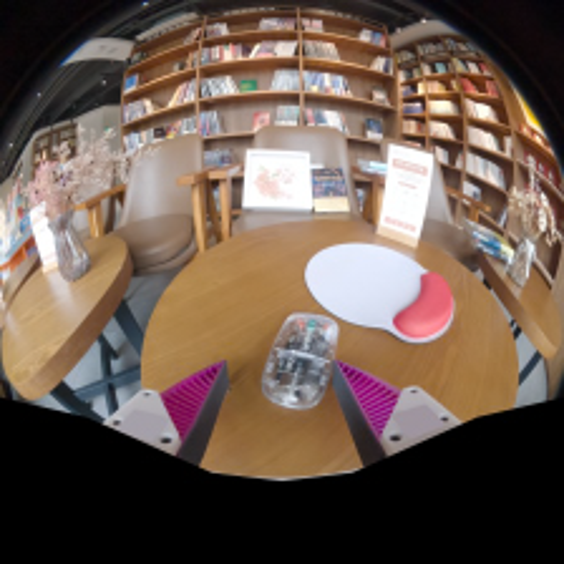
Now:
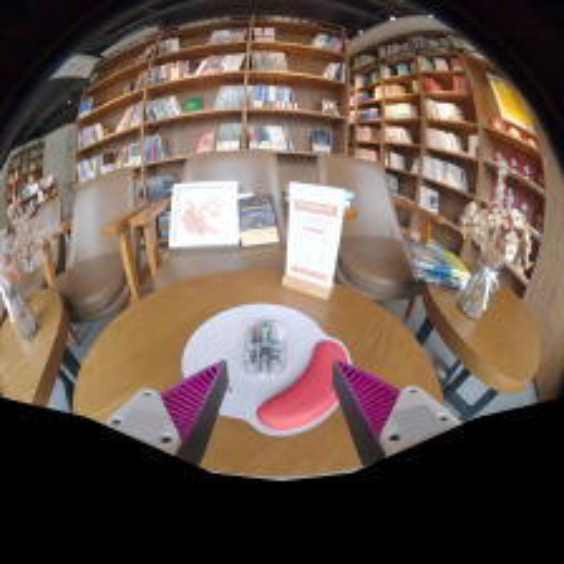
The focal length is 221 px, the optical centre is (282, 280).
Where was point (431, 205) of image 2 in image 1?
[474, 200]
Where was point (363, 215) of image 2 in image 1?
hidden
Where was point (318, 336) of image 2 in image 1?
[420, 269]
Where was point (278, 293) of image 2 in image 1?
[373, 239]
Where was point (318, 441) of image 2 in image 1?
[444, 348]
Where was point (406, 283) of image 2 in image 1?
[462, 257]
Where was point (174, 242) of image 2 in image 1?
[248, 203]
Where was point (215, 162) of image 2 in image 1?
[286, 133]
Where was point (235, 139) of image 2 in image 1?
[293, 120]
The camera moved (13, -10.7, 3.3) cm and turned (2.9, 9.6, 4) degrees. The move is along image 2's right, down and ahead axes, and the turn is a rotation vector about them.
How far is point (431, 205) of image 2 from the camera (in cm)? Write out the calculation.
In image 1: (474, 200)
Lens distortion: too large to triangulate
Depth by eye ≈ 192.9 cm
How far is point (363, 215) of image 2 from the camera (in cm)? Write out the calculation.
In image 1: hidden, so can't triangulate
Depth by eye ≈ 105.7 cm
